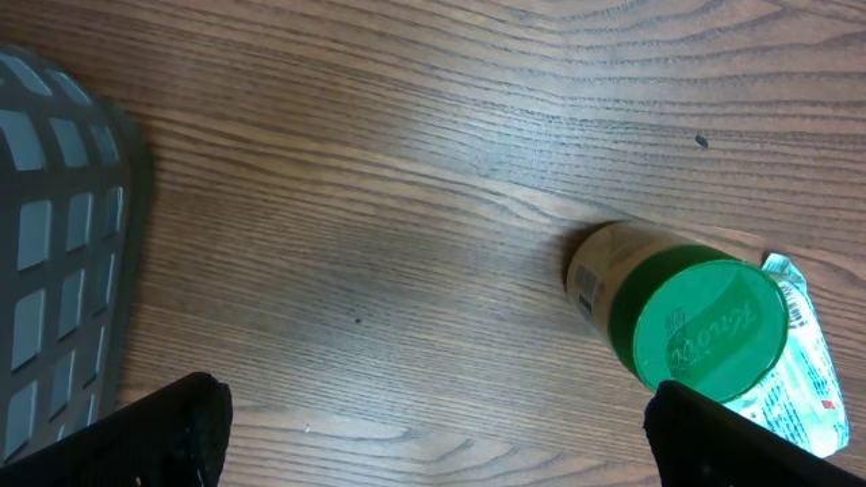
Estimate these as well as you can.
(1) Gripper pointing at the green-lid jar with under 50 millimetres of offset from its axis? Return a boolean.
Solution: False
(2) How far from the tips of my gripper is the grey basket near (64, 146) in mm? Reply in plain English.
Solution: 158 millimetres away.
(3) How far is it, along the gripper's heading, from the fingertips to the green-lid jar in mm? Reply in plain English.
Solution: Still 76 millimetres.
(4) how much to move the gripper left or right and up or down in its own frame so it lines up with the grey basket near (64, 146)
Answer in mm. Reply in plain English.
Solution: Move the gripper 131 millimetres left and 36 millimetres up.
